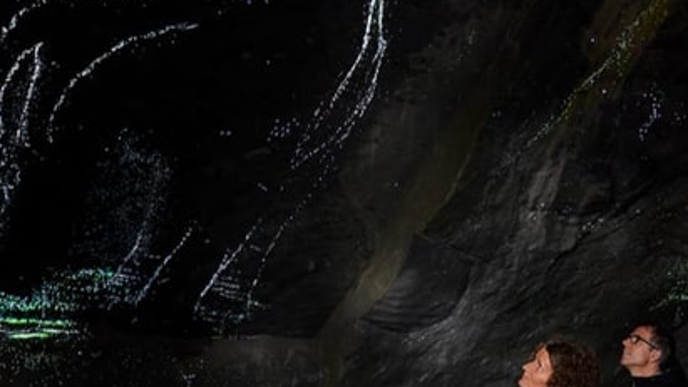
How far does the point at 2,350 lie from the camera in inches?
206

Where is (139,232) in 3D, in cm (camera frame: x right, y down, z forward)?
(-94, 18, 489)

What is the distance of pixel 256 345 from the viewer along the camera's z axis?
6082mm

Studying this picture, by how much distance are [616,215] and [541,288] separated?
0.66m

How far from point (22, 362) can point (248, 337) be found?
1292mm

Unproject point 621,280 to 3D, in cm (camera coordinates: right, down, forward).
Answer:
(162, 51, 602)

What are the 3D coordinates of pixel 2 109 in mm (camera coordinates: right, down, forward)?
(-1280, -316, 3988)

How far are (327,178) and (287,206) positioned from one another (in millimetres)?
257

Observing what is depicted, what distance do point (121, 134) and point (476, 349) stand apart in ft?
9.10

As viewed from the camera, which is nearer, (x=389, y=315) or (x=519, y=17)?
(x=519, y=17)

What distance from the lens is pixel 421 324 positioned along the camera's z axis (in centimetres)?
596

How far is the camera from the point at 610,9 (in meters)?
4.51

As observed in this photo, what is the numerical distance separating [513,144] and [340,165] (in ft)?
2.76

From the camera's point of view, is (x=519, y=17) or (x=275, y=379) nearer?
(x=519, y=17)

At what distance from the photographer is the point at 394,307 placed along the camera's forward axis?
5.79 m

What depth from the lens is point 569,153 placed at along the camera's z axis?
16.8 feet

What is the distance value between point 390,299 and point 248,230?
1.00 m

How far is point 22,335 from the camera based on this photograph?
532 cm

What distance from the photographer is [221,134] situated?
14.8ft

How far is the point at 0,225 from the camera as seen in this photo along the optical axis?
15.0ft
